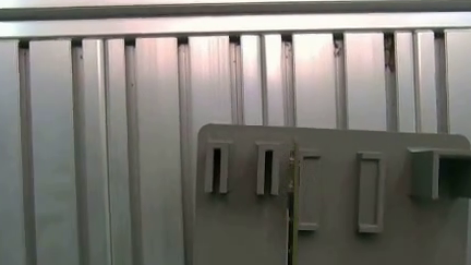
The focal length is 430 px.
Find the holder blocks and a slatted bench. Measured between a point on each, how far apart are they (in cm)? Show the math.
Holder blocks: at (369, 194), depth ≈ 31.5 cm
Slatted bench: at (46, 225), depth ≈ 32.2 cm
Offset in the image plane ≈ 24.1 cm
Depth offset = 32.2 - 31.5 = 0.7 cm
Distance = sqrt(offset in the image plane^2 + depth offset^2) = sqrt(24.1^2 + 0.7^2) = 24.1 cm
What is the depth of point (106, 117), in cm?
32.7
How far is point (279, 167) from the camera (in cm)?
30.7
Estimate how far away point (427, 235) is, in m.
0.326
